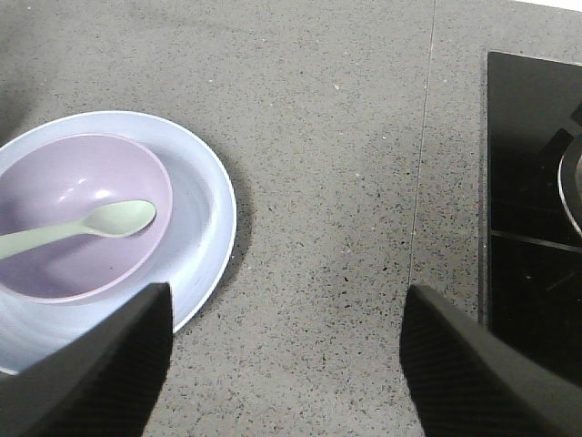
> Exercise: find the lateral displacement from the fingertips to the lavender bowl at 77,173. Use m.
Left by 0.171 meters.
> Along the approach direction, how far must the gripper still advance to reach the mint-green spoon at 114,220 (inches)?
Roughly 8.7 inches.
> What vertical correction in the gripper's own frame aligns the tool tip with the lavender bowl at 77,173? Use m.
Down by 0.037 meters.
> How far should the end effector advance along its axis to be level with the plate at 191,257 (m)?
Roughly 0.206 meters.
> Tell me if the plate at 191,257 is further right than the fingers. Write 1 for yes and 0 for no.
0
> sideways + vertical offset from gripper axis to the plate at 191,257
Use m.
Left by 0.075 meters and down by 0.091 meters.
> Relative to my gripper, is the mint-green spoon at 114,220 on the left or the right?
Left.
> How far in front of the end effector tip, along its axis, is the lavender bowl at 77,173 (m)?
Roughly 0.250 meters.
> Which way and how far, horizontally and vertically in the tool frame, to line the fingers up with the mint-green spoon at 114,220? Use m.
Left by 0.136 meters and down by 0.067 meters.
